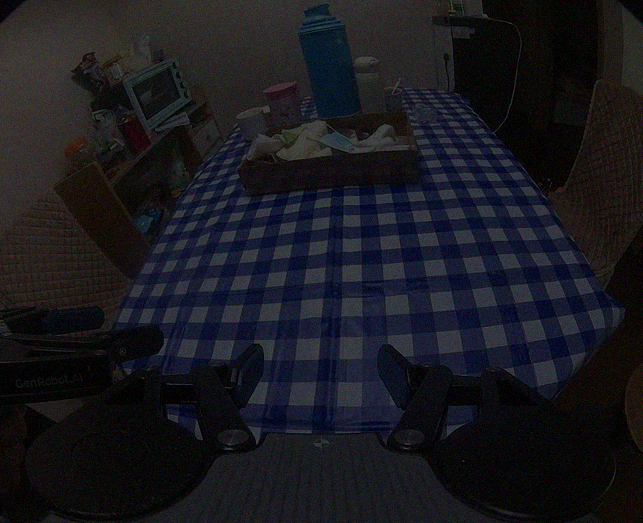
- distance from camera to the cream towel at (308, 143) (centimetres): 56
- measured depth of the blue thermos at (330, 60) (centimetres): 61
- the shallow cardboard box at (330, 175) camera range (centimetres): 52
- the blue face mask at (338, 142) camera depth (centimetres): 57
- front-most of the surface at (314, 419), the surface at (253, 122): surface at (314, 419)
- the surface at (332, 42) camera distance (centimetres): 57
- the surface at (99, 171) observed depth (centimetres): 74
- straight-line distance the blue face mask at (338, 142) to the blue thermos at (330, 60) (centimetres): 26
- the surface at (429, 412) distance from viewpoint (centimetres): 7
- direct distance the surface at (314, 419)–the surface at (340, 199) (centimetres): 36
